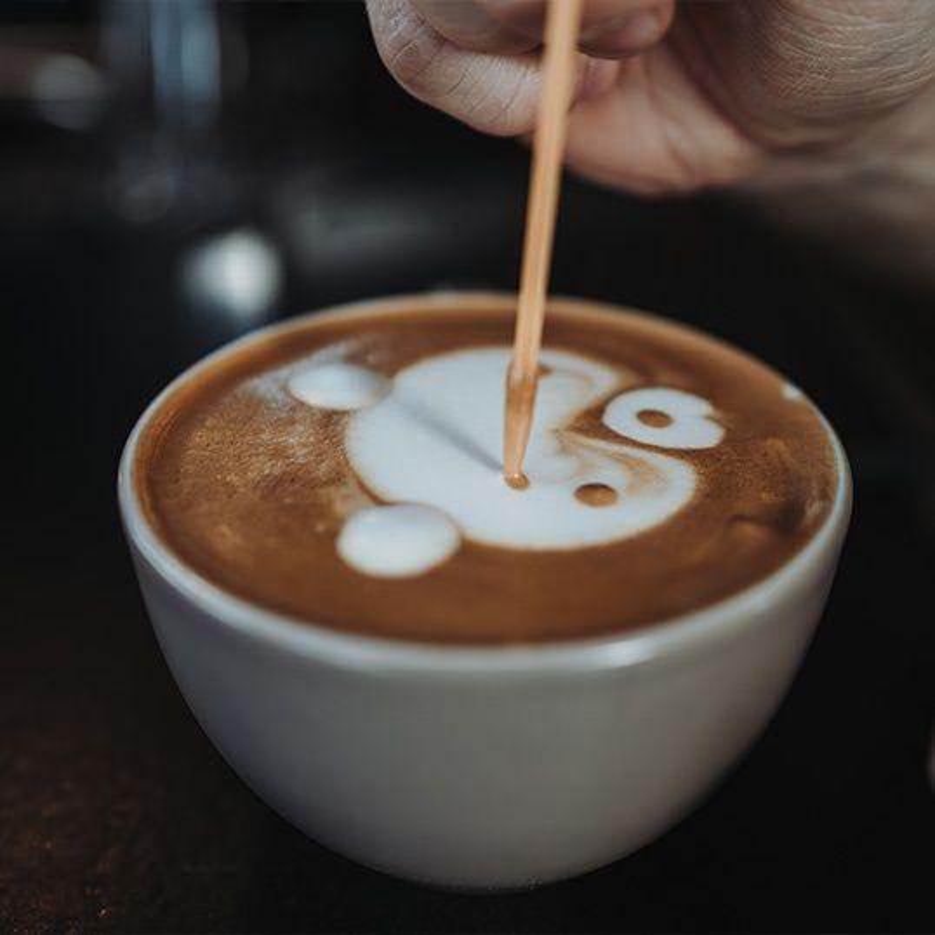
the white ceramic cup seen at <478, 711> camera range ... 21.9 centimetres
